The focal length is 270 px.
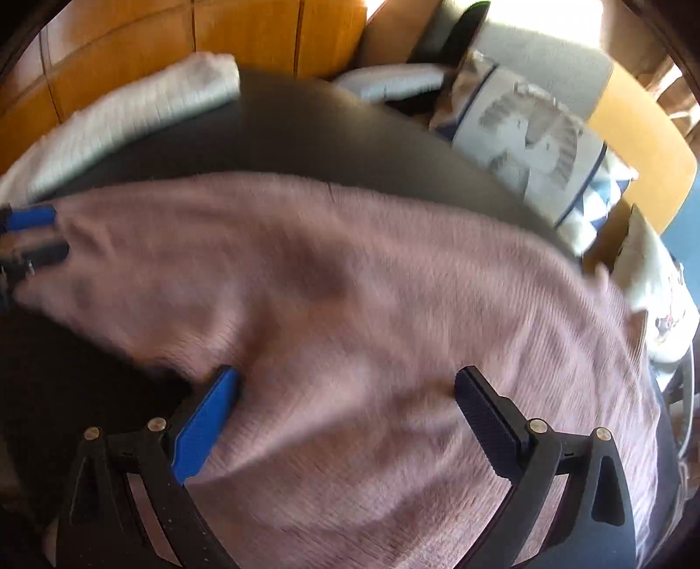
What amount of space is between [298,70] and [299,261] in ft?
3.44

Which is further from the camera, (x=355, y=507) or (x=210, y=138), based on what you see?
(x=210, y=138)

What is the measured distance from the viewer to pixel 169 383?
0.11m

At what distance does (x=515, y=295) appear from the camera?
0.503 feet

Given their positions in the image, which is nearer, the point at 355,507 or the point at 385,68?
the point at 355,507

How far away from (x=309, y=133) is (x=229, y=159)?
8.2 centimetres

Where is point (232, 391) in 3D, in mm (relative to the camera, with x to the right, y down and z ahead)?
(-49, 42, 102)

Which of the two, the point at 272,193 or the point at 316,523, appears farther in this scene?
the point at 272,193

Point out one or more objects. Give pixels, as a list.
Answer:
- pink sweater [350, 285]

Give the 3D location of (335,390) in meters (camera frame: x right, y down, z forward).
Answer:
(-0.004, 0.042, 0.110)

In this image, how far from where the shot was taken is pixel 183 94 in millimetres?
210

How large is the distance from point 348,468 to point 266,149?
245 millimetres

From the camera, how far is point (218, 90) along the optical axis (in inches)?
9.21

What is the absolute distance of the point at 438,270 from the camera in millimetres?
154

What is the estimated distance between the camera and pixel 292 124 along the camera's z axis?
9.25 inches

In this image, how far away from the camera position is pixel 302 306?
0.13 meters

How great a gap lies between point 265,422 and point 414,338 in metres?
0.08

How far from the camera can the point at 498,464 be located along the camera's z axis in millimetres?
69
